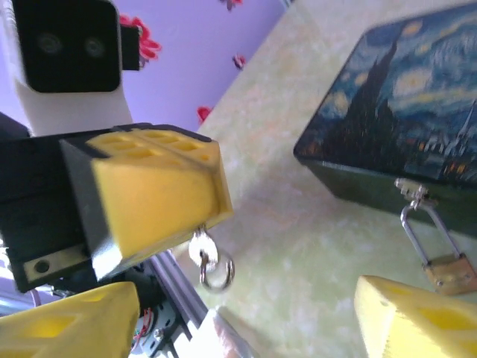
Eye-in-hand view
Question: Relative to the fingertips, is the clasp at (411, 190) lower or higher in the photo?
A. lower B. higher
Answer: B. higher

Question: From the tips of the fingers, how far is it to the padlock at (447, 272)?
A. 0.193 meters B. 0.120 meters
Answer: A. 0.193 meters

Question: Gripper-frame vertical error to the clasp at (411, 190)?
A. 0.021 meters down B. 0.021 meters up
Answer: A. 0.021 meters down

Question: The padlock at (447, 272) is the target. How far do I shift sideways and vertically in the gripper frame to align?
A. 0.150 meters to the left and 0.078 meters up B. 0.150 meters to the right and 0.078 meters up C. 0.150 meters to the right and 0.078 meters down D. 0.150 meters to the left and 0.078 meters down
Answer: C. 0.150 meters to the right and 0.078 meters down

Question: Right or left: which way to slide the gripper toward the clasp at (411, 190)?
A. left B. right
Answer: B. right

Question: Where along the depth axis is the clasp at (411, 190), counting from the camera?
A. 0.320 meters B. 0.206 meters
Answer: B. 0.206 meters

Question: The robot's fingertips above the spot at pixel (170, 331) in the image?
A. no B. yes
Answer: B. yes

